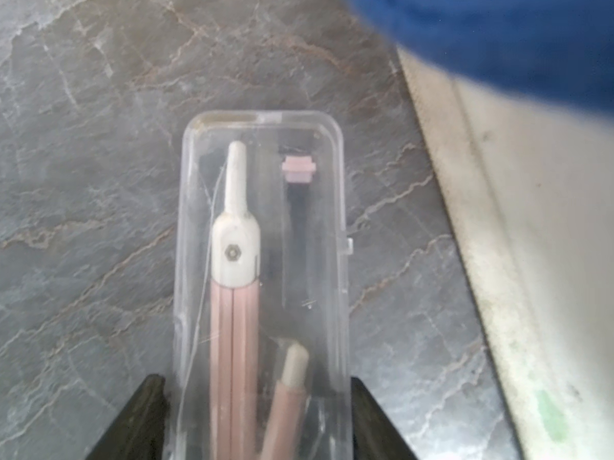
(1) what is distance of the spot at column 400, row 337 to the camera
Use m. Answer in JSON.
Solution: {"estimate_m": 0.104}
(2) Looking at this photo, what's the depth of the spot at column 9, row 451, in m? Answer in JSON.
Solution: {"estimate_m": 0.088}
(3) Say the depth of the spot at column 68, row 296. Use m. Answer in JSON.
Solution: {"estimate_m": 0.092}
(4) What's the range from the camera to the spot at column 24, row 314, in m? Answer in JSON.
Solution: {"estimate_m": 0.090}
